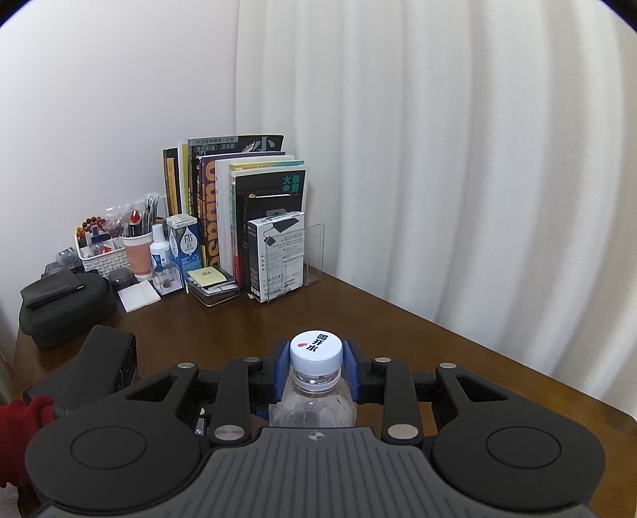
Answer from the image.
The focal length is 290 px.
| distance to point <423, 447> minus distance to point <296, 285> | -51.6 cm. |
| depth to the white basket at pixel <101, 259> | 54.6 cm. |
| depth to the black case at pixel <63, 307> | 37.4 cm. |
